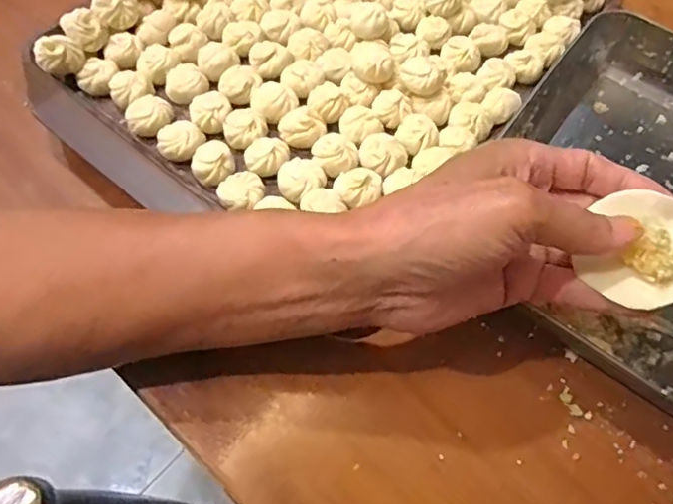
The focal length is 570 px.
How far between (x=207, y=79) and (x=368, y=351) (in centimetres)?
21.5

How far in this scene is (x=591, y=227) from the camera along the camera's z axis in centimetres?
23.9

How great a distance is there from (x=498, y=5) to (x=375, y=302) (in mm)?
302

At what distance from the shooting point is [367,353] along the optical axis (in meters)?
0.33

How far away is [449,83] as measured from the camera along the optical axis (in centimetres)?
39.3

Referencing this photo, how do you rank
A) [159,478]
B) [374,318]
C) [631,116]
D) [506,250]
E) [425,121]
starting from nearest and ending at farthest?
[506,250] < [374,318] < [425,121] < [631,116] < [159,478]

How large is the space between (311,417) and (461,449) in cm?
8.1

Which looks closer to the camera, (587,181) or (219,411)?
(587,181)

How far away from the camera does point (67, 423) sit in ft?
3.67

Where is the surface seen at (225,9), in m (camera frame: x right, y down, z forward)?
(-0.082, -0.180, 0.418)

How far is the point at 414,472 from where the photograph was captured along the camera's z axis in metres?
0.30

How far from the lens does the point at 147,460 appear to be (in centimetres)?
110.2

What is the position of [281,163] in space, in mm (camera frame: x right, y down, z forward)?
(-34, -56, 361)

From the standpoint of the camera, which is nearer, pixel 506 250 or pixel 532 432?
pixel 506 250

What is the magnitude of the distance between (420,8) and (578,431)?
31.0cm

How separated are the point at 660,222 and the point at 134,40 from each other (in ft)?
1.17

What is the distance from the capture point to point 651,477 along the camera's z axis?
30.2cm

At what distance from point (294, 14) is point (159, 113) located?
0.13 meters

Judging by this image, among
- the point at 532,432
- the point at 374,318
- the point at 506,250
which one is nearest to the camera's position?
the point at 506,250

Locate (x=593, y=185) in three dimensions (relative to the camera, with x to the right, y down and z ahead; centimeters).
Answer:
(12.7, -3.3, 27.3)

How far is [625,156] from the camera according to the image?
391mm

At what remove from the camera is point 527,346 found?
0.33m

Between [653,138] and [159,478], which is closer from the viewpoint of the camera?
[653,138]
